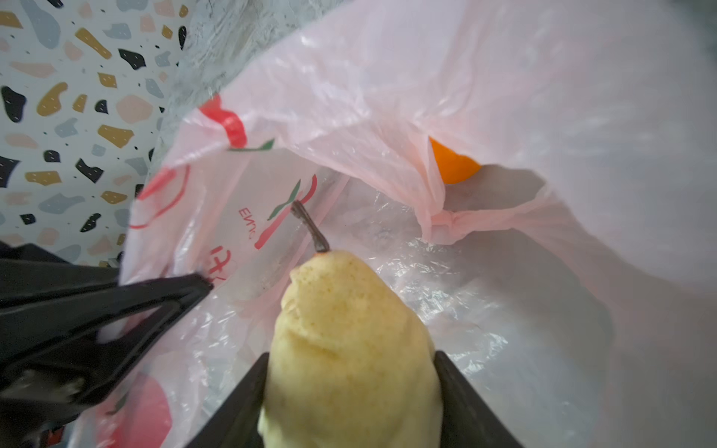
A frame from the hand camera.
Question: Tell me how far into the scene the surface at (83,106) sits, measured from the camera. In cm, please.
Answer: 47.8 centimeters

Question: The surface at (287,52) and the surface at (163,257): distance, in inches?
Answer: 3.9 inches

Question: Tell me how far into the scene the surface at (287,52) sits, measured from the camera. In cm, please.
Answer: 7.4 centimeters

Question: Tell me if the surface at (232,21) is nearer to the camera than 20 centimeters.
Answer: No

